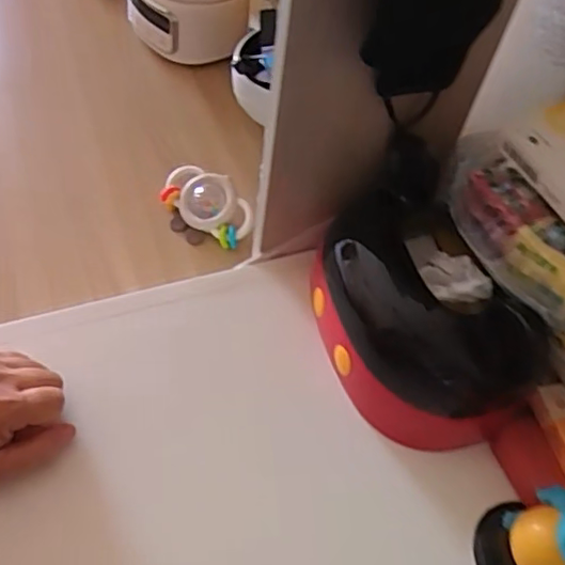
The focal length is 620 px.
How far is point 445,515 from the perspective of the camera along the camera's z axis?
47.2 centimetres

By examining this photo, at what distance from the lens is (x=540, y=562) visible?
1.341 ft

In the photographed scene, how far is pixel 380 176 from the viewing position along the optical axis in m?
0.518

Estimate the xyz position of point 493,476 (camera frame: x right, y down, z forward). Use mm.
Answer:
(153, 141, 483)

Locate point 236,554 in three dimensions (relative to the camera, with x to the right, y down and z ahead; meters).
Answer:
(-0.036, 0.202, 0.476)

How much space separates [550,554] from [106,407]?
1.064 feet

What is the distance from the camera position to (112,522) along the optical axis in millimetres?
470

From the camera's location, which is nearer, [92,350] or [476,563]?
[476,563]

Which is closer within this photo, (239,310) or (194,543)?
(194,543)

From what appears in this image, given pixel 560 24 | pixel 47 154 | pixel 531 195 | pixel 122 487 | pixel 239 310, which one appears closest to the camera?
pixel 531 195

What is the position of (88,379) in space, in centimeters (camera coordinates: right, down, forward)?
(-16.0, 7.9, 50.1)

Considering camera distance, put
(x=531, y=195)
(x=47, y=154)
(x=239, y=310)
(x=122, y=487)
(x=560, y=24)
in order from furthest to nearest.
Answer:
1. (x=47, y=154)
2. (x=239, y=310)
3. (x=122, y=487)
4. (x=560, y=24)
5. (x=531, y=195)

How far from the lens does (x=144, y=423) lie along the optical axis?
0.500 metres

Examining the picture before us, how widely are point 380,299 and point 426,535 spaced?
0.609ft

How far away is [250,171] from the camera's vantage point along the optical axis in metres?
0.740

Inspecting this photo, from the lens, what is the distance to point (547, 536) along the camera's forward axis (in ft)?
1.335

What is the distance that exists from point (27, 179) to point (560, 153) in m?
0.598

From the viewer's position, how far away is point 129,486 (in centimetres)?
48.1

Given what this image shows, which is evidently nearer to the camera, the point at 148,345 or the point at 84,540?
the point at 84,540

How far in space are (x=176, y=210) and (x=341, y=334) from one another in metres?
0.276

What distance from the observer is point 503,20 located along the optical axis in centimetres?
42.9

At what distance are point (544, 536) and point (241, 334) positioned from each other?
9.93 inches

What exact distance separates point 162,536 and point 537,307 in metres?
0.312
